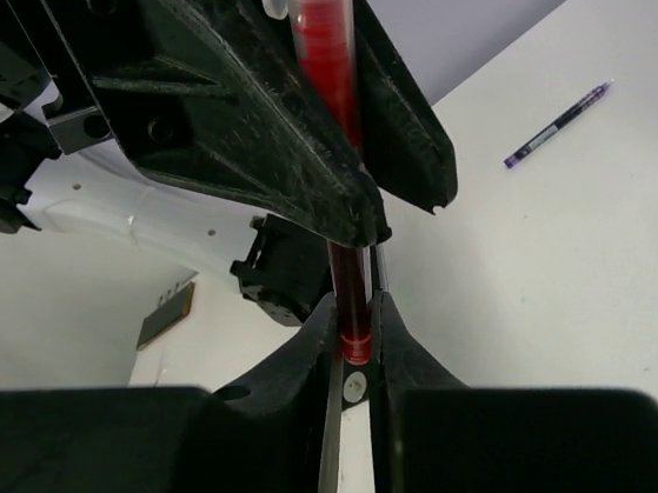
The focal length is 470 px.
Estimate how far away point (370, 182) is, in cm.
7.9
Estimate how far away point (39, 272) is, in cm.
84.5
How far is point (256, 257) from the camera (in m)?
0.402
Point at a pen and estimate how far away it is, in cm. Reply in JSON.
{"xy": [595, 93], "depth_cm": 43.0}
